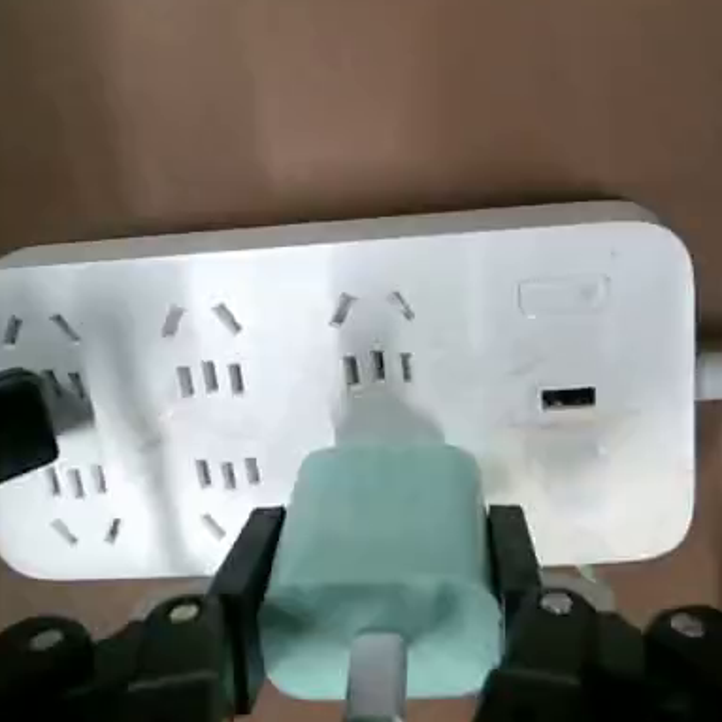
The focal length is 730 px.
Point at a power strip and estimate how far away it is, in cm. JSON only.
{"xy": [515, 334], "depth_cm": 16.7}
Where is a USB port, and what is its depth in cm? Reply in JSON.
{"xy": [557, 398], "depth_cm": 17.1}
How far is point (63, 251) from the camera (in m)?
0.19
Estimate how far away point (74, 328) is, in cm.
17.5
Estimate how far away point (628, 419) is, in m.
0.17
